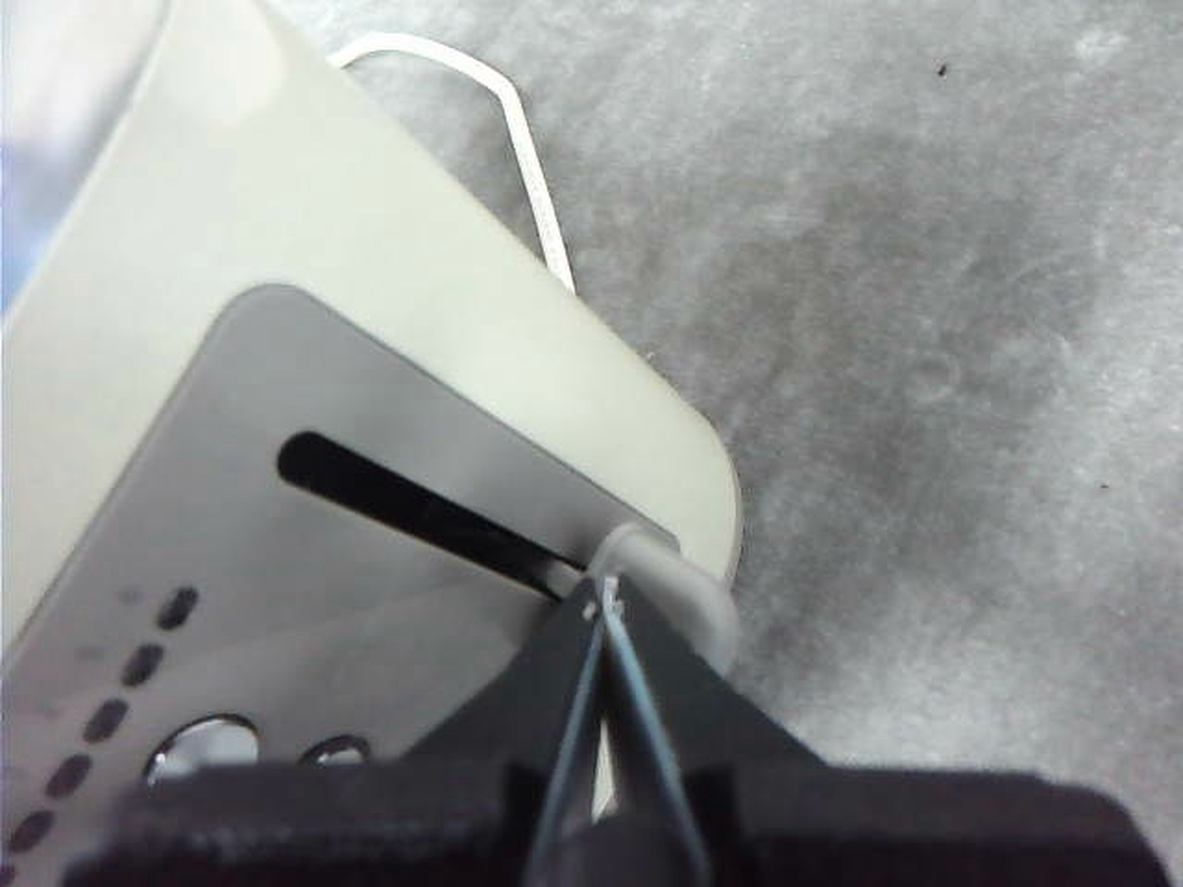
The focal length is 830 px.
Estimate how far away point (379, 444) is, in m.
0.11
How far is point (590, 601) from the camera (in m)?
0.12
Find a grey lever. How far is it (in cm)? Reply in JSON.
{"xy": [664, 583], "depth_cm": 14.5}
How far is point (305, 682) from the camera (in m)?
0.11
